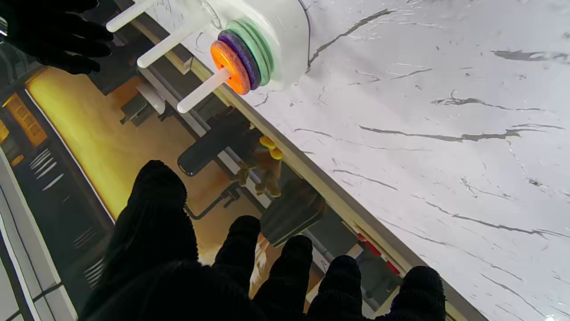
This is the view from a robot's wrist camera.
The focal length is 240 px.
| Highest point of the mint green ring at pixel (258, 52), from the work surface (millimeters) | 50 |
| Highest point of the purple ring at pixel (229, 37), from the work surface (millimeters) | 59 |
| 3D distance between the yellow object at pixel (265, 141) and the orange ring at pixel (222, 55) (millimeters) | 545 |
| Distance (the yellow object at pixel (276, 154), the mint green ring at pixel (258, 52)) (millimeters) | 535 |
